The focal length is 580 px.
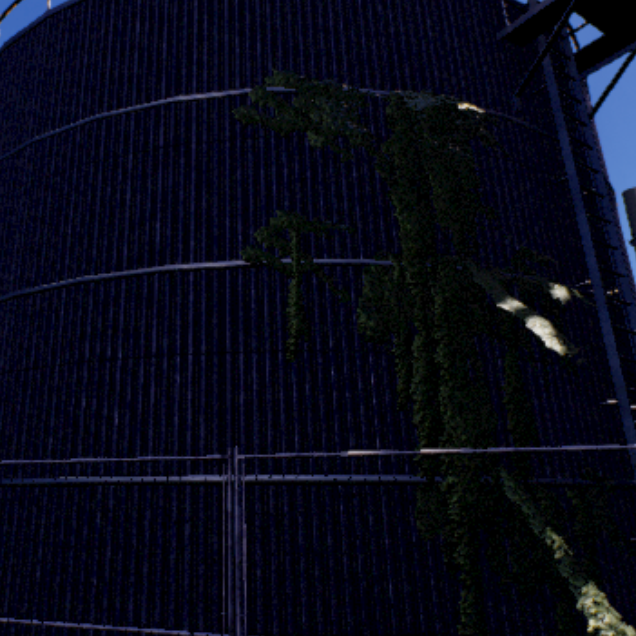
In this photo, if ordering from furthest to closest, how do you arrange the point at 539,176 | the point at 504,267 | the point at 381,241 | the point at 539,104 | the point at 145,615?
the point at 539,104 → the point at 539,176 → the point at 504,267 → the point at 381,241 → the point at 145,615

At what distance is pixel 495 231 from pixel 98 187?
655cm

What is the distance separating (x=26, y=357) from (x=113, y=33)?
20.4ft

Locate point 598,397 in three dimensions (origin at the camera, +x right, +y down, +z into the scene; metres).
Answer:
(4.27, 1.23, 10.09)

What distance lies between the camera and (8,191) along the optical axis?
10104 millimetres

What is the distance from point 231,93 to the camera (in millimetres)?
9507

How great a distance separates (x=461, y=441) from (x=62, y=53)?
9901mm

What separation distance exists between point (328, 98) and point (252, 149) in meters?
1.58

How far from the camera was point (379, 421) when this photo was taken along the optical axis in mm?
8182

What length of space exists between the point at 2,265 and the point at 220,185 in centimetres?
428

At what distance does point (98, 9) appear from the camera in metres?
10.5

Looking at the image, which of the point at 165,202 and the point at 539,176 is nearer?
the point at 165,202

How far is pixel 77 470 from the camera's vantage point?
309 inches

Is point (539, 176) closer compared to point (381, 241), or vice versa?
point (381, 241)

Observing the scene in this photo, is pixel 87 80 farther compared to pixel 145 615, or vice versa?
pixel 87 80

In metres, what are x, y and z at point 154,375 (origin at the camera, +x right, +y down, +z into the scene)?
(-2.38, 0.83, 8.11)

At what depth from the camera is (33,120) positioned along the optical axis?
10290 millimetres

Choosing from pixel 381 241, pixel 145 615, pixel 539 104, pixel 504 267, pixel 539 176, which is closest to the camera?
pixel 145 615

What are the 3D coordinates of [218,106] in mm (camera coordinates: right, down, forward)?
(-1697, -3556, 9472)

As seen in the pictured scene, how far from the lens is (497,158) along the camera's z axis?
1054 cm

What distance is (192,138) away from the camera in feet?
30.5

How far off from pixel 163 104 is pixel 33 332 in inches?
175

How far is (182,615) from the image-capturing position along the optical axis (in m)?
7.17
